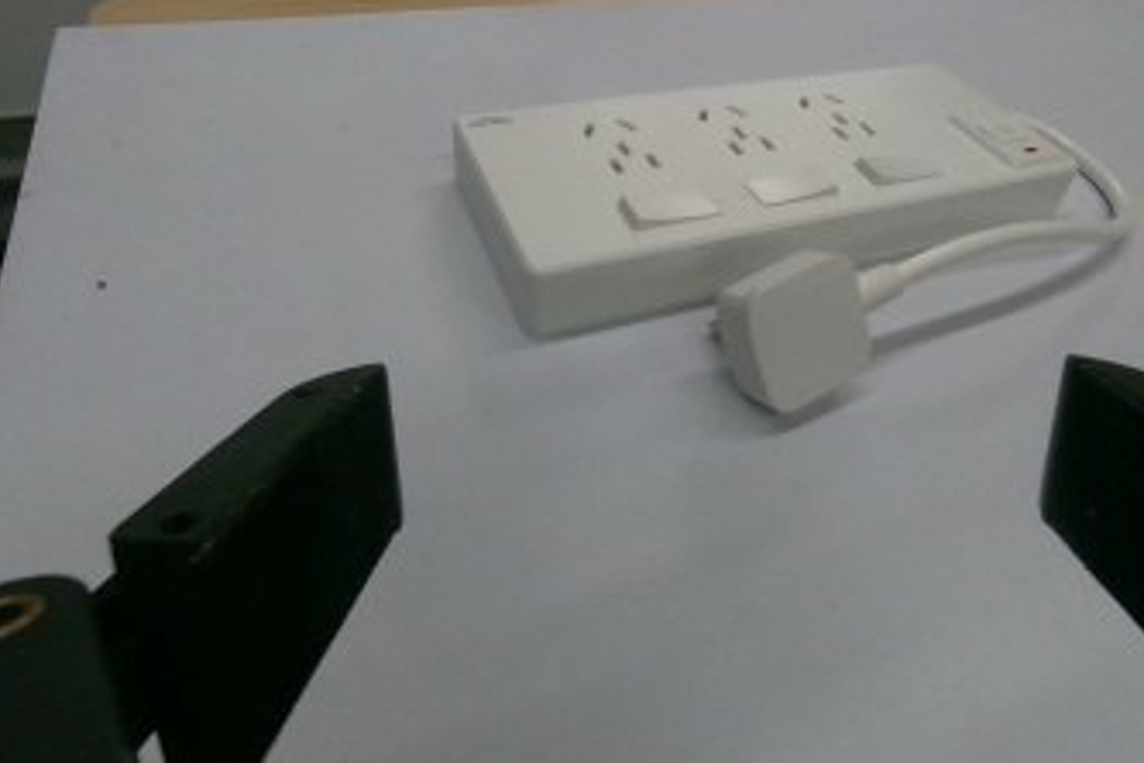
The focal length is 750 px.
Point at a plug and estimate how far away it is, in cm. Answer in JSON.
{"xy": [791, 311], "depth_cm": 19.1}
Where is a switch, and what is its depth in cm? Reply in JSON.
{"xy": [795, 187], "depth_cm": 24.0}
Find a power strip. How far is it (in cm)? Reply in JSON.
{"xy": [644, 194], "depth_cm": 23.1}
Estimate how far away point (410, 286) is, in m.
0.227
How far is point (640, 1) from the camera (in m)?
0.405
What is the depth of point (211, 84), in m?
0.297
